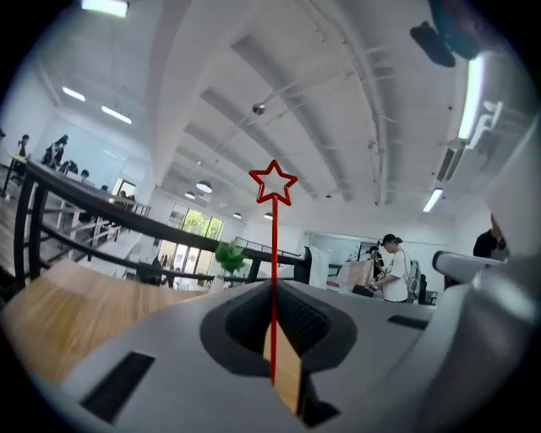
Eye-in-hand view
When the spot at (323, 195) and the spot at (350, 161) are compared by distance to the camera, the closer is the spot at (350, 161).
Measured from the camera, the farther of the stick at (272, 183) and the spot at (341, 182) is the stick at (272, 183).
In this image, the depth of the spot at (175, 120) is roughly two hundred sixty-four centimetres.
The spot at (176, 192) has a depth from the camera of five hundred sixty-seven centimetres.
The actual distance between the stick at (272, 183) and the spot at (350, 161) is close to three hundred twenty-nine centimetres.
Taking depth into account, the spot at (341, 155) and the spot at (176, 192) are seven hundred twenty-four centimetres apart.
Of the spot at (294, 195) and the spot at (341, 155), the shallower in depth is the spot at (341, 155).
